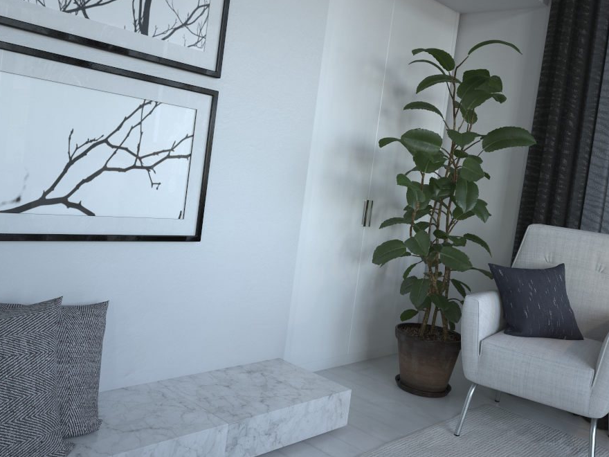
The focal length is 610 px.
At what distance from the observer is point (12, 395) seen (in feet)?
4.70

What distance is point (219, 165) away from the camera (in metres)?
2.16

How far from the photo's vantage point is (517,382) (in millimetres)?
2240

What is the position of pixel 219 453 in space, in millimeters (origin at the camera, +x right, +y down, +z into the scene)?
(-250, 662, 1855)

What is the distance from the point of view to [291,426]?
6.80 feet

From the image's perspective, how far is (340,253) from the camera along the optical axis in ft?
9.47

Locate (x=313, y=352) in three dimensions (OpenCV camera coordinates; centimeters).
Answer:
(4, 57, 286)

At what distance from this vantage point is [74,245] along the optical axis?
6.00 feet

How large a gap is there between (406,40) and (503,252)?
1180 millimetres

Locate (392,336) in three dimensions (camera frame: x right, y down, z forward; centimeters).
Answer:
(47, 58, 331)

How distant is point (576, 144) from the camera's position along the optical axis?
2788 millimetres

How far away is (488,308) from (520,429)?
21.1 inches

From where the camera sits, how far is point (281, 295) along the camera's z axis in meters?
2.50

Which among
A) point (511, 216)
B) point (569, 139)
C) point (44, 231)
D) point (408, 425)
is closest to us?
point (44, 231)

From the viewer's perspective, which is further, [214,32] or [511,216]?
[511,216]

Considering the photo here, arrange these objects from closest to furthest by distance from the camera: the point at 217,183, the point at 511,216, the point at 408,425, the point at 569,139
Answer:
the point at 217,183 → the point at 408,425 → the point at 569,139 → the point at 511,216

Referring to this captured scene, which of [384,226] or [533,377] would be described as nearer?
[533,377]

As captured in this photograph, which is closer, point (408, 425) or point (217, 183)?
point (217, 183)

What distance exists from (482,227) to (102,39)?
2.17 meters

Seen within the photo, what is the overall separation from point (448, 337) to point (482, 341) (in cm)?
54

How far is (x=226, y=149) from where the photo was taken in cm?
218

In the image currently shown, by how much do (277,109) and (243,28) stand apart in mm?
332

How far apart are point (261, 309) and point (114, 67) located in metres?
1.09
